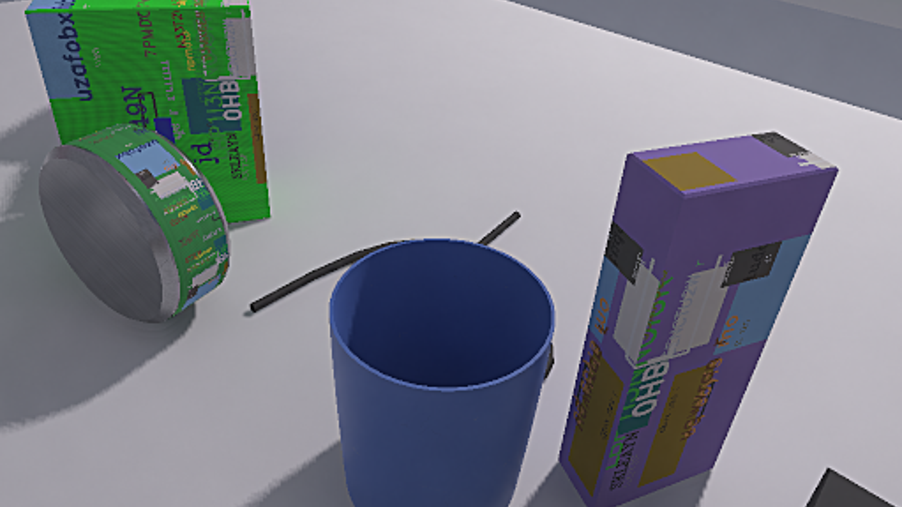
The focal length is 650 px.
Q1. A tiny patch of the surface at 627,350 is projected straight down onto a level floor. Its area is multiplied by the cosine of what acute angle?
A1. 90 deg.

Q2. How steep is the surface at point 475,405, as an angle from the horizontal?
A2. 89 deg.

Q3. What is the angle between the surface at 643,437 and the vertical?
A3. 0 deg.

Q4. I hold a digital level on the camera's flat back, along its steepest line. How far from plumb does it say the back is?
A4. 37 deg.

